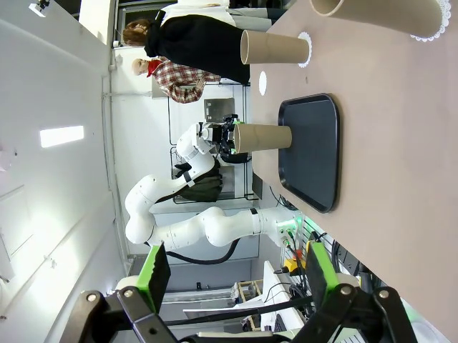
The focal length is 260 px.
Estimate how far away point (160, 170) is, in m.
4.42
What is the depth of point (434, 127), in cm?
26.1
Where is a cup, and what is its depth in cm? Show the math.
Location: (252, 137)
Opposite edges: (261, 124), (264, 150)
Span in the image = sqrt((264 - 261)**2 + (150 - 124)**2) = 26 px
Physical span ~ 7.1 cm
Depth = focal length * physical span / span in the image = 260 * 7.1 / 26 = 71.0 cm
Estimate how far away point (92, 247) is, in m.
3.21
